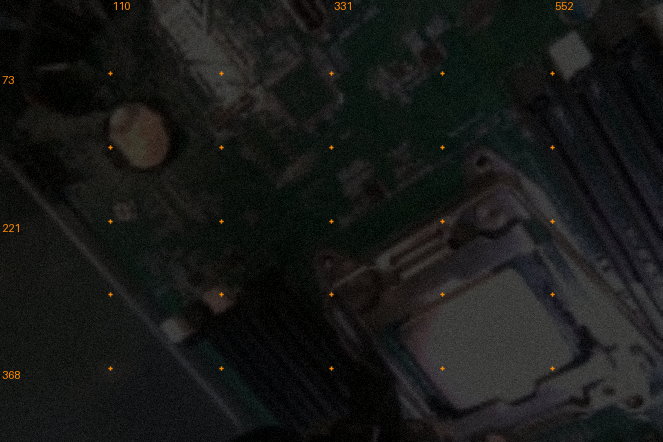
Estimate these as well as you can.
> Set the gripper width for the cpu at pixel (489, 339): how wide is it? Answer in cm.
4.3
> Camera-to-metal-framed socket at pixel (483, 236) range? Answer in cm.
13.8
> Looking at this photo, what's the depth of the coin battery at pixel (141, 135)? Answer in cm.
14.6
